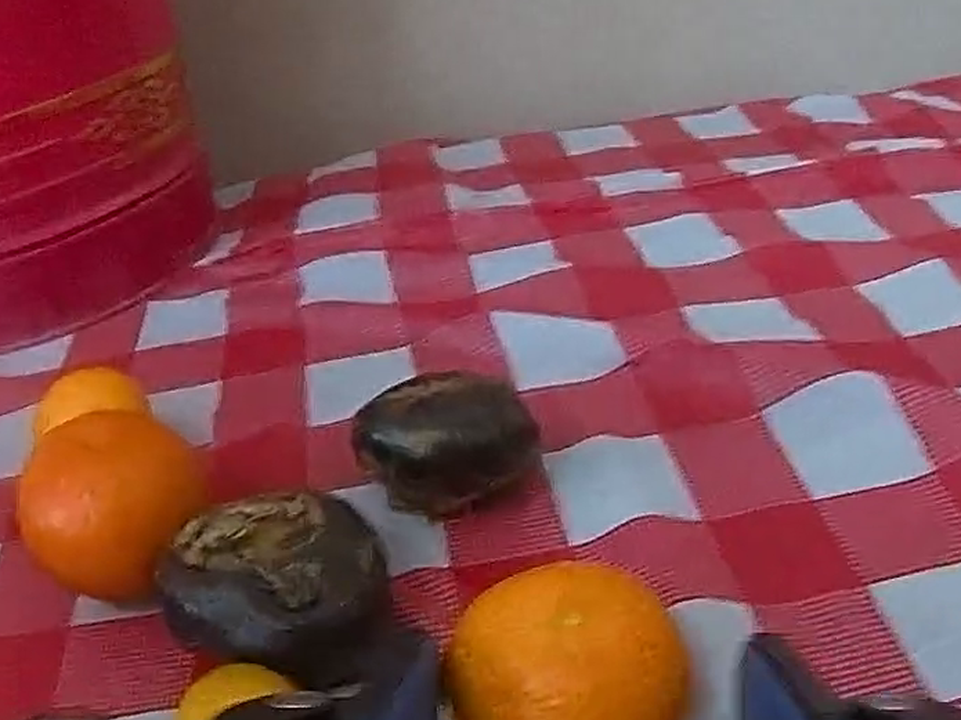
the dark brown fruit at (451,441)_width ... 1.4 inches
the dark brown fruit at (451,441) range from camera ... 8.4 inches
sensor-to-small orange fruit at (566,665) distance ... 5.8 inches
